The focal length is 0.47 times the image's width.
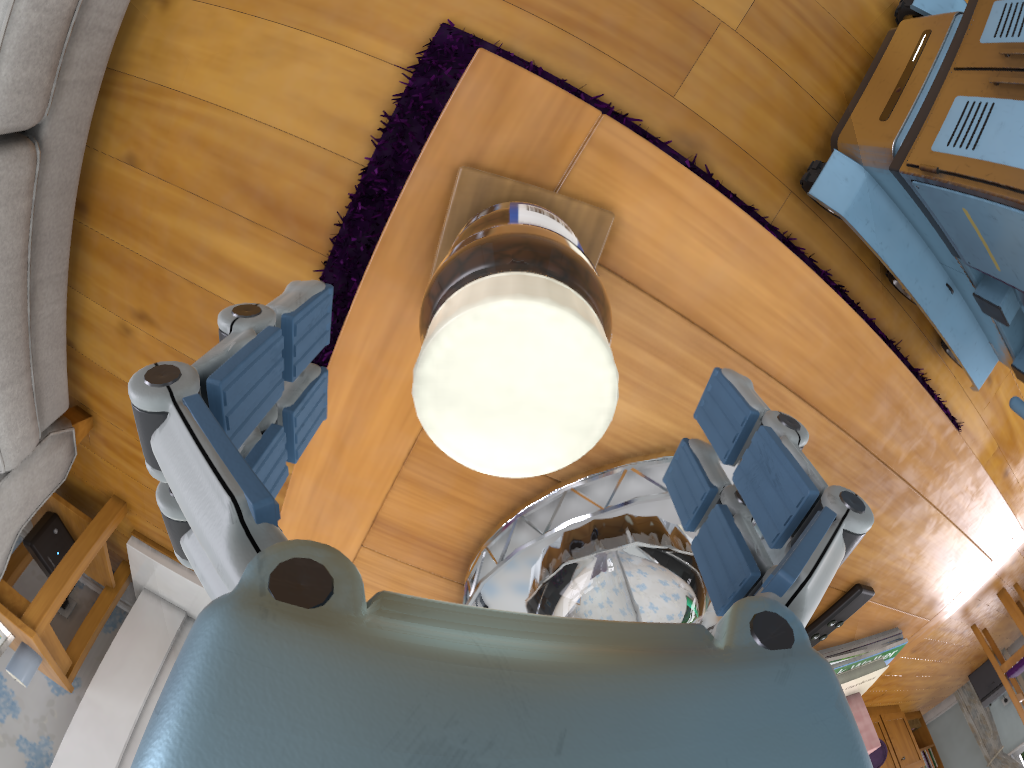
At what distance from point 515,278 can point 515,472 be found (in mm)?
64

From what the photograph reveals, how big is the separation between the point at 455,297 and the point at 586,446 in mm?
64

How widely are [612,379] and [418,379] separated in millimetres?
58

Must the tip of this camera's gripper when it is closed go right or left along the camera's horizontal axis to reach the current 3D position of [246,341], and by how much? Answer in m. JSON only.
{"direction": "left", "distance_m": 0.059}

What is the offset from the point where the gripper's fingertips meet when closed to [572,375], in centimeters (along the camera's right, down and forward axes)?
(1.7, -0.5, -0.8)

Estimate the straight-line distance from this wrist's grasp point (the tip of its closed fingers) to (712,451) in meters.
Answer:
0.070

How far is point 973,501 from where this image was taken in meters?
0.421

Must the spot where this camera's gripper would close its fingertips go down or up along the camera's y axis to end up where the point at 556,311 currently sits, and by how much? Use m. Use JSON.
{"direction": "up", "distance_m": 0.023}

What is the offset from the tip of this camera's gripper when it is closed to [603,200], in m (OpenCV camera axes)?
(0.056, -0.116, 0.128)

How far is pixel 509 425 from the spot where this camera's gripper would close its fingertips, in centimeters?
1.1

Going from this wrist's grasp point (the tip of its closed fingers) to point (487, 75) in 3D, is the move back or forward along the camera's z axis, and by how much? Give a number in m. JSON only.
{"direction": "forward", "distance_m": 0.092}

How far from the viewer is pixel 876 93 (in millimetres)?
496

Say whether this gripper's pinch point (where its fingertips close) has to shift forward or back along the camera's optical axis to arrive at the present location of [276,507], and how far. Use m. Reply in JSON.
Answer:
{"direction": "back", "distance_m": 0.088}

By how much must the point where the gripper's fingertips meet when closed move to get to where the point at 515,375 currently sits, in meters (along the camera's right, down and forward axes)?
(0.000, -0.005, -0.008)

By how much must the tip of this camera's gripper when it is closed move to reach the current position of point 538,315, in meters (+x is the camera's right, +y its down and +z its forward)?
(0.006, -0.022, -0.017)

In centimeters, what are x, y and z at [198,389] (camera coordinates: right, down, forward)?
(-5.9, 0.1, 7.6)

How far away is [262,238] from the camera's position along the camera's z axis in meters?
0.748

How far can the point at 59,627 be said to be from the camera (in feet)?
3.239

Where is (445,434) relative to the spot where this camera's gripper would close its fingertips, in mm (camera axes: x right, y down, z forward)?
(-22, 14, 2)

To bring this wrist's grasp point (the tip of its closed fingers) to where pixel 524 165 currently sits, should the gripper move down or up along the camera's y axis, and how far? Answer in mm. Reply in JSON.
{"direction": "up", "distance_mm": 135}
